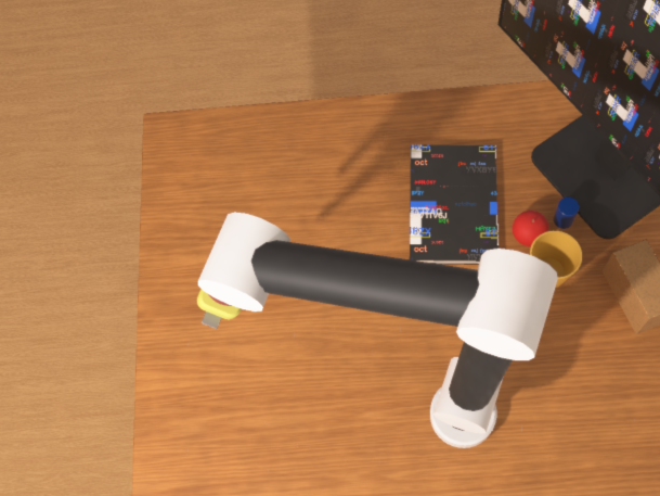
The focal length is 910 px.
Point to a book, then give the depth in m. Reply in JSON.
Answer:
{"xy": [452, 203], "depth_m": 1.623}

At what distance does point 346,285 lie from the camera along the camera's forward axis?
3.217 feet

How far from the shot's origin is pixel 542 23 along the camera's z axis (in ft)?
4.914

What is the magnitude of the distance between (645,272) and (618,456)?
298 millimetres

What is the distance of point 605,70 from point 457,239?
1.251ft

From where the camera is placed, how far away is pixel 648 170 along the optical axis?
4.850ft

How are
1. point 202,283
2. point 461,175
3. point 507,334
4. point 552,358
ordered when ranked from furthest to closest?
point 461,175, point 552,358, point 202,283, point 507,334

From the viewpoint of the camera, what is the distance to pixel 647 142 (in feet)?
4.692

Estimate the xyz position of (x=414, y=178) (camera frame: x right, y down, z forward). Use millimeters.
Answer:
(153, -126, 1647)

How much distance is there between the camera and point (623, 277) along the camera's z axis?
1.485m

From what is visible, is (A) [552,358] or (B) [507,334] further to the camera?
(A) [552,358]

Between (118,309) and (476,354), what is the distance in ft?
5.658

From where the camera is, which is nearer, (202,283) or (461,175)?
(202,283)

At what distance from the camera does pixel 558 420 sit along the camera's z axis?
1.488m

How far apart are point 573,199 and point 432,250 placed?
25.8 cm

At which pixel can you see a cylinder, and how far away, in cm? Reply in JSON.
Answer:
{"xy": [566, 213], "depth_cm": 155.5}

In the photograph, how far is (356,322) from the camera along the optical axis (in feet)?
5.169

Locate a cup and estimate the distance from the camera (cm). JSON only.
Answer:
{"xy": [558, 253], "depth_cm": 156.3}

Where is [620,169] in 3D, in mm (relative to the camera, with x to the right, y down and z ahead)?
(509, -137, 1586)

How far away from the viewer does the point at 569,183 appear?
1.628 meters
